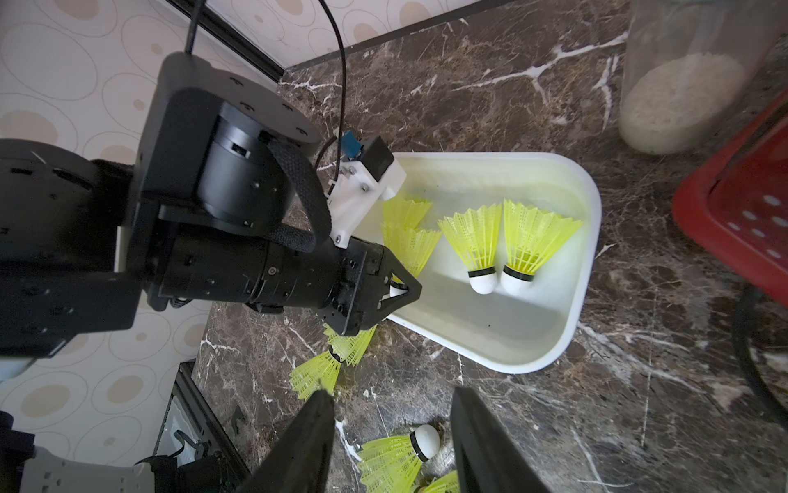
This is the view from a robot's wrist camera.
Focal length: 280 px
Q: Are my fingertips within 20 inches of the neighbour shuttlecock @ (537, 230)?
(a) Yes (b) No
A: a
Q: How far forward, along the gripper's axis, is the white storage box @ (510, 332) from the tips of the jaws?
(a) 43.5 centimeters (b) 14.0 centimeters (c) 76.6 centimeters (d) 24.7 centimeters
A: b
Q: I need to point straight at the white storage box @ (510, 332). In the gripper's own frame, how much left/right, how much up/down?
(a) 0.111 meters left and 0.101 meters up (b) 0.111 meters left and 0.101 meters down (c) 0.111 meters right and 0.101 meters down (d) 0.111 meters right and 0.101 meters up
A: c
